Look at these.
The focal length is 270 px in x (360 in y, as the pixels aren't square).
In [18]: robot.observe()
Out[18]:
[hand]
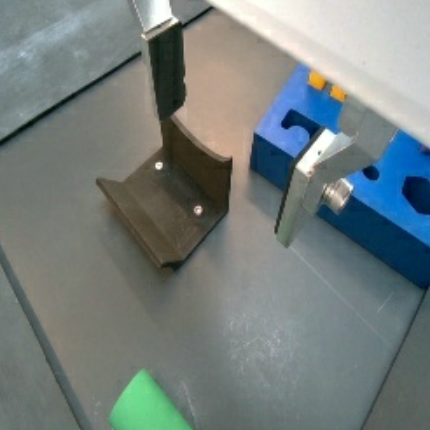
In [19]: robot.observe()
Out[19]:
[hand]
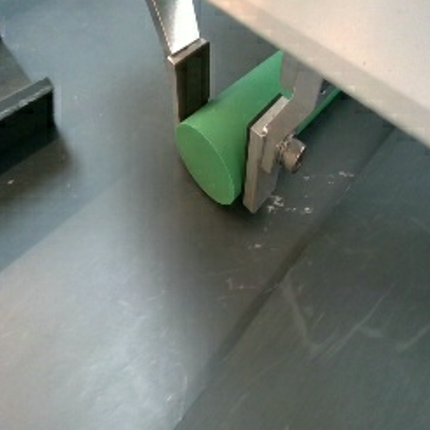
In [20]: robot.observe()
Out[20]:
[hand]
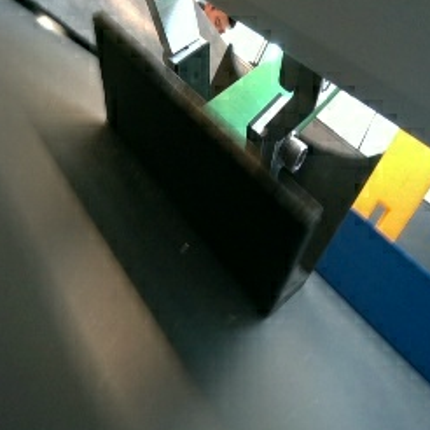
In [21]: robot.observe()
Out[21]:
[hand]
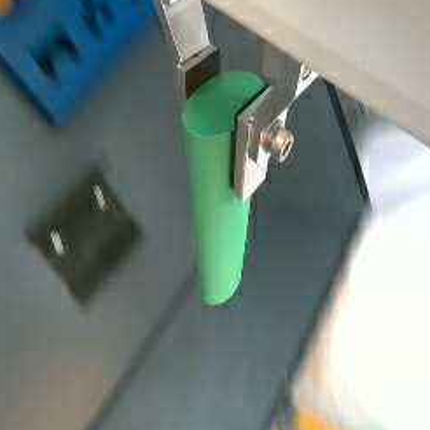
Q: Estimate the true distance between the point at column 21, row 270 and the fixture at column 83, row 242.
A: around 3.2 inches
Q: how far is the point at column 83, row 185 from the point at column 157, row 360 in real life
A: around 9.5 inches
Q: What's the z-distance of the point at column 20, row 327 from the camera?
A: around 14.2 inches
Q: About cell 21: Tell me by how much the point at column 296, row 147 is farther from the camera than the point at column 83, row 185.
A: around 4.8 inches
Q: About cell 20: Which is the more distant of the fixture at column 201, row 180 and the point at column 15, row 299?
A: the fixture at column 201, row 180
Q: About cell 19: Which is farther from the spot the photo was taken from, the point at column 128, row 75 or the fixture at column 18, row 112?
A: the point at column 128, row 75
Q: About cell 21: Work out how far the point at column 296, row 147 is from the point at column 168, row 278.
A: around 11.9 inches
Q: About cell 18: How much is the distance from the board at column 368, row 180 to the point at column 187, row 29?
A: around 15.5 inches
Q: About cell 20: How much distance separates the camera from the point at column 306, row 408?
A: around 3.3 inches
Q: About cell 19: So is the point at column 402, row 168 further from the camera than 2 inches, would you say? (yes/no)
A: yes
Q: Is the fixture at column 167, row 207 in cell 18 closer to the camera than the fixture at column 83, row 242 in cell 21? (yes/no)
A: yes
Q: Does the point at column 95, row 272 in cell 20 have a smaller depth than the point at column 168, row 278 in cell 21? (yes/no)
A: yes
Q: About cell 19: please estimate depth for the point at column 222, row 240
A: around 5.5 inches
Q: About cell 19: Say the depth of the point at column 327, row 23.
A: around 2.6 inches
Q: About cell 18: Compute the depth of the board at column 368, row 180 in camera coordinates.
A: around 12.1 inches
